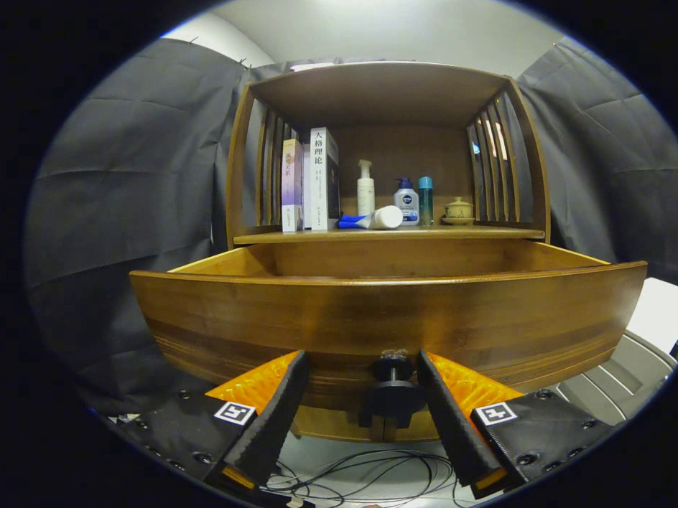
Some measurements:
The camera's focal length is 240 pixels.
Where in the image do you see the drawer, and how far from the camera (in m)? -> (391,318), 0.136 m
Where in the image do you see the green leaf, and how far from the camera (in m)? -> Can't see any green leaf.
